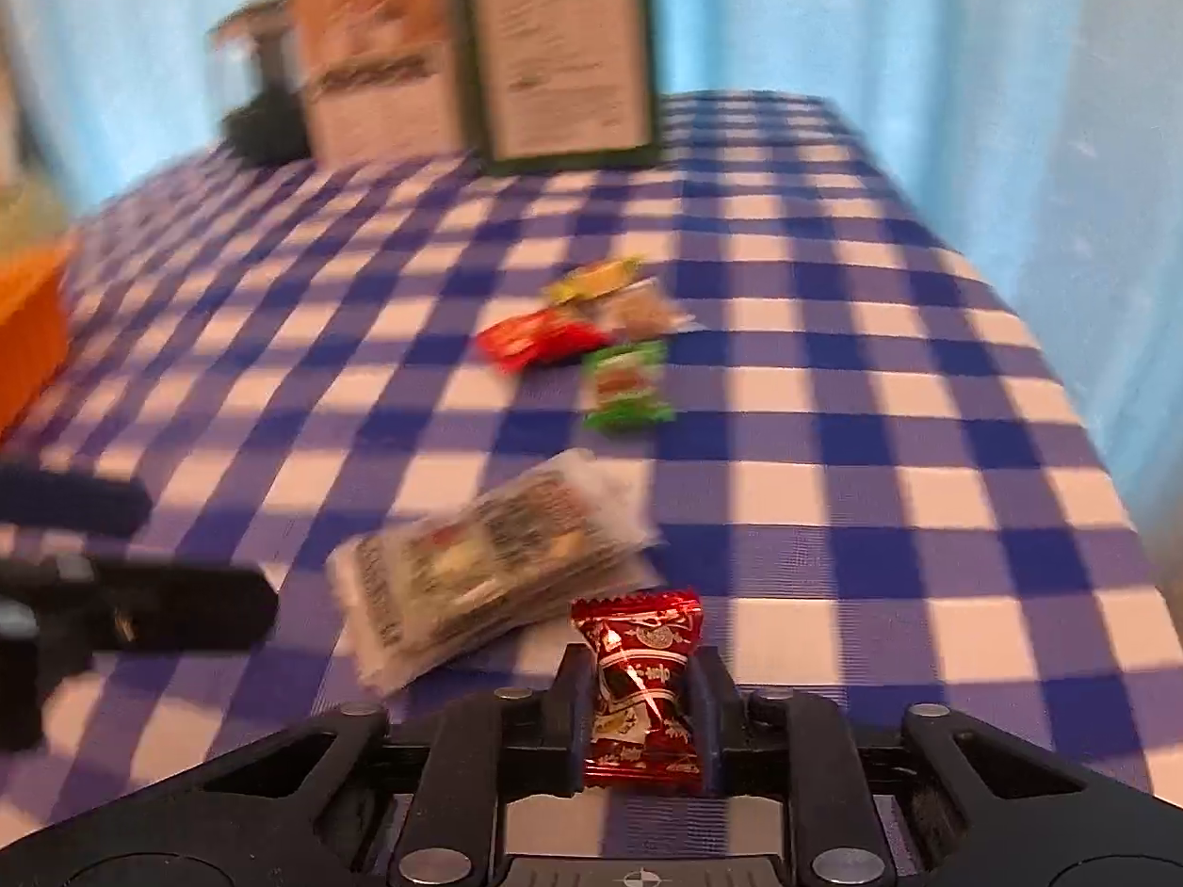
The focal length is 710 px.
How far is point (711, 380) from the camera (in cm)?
26.5
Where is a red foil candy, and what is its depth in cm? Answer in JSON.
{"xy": [644, 635], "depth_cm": 14.6}
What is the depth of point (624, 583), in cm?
19.6
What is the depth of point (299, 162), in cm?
54.0
